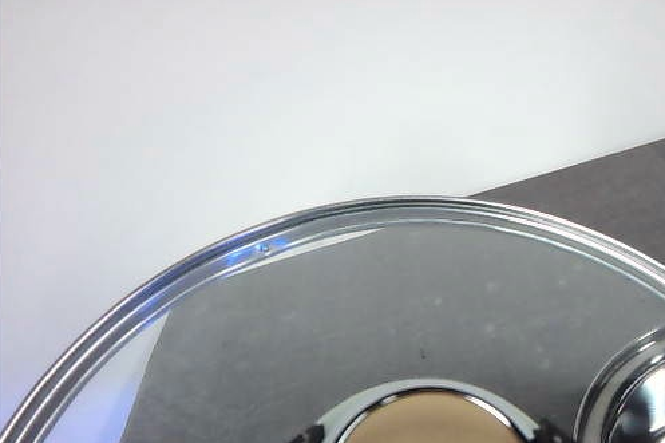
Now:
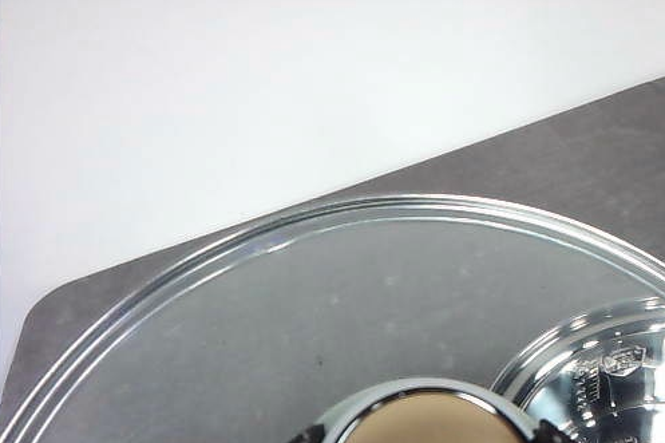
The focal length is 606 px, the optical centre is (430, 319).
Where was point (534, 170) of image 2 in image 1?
[636, 191]
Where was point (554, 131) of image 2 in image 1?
[658, 155]
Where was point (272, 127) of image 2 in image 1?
[391, 141]
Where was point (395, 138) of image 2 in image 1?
[502, 156]
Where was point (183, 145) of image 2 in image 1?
[312, 153]
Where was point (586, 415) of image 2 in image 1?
out of view
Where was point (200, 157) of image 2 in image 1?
[325, 165]
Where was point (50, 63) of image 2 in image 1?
[208, 75]
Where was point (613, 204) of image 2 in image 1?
out of view
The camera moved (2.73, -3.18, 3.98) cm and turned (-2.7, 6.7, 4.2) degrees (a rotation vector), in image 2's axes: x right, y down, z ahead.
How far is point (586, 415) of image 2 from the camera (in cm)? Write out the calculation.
Match in image 1: out of view, so can't triangulate
Estimated depth ≈ 38.4 cm
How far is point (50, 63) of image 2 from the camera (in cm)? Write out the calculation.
Match in image 1: (208, 75)
Lens distortion: small
Without the rotation = (208, 75) rotated by (2.7, -6.7, -4.2) degrees = (98, 48)
Shift in x = 98 - 50 = 48 px
Pixels from centre = 98 - 430 = -332 px
Depth = (focal length * move right - pixels from centre * move ahead) / shift = (606 * 2.73 - (-332) * 3.98) / 48 = (1654.38 - (-1321.36)) / 48 = 2975.74 / 48 = 62.0 cm
